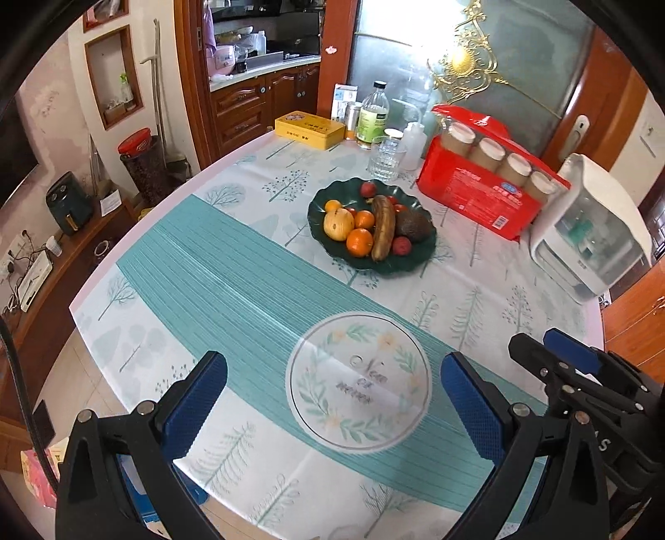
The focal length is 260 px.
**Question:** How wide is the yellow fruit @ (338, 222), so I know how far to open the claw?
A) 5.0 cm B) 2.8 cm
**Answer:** A

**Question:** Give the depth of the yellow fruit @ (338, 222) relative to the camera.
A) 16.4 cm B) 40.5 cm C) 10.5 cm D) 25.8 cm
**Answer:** B

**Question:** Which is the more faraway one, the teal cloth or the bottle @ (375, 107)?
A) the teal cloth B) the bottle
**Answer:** B

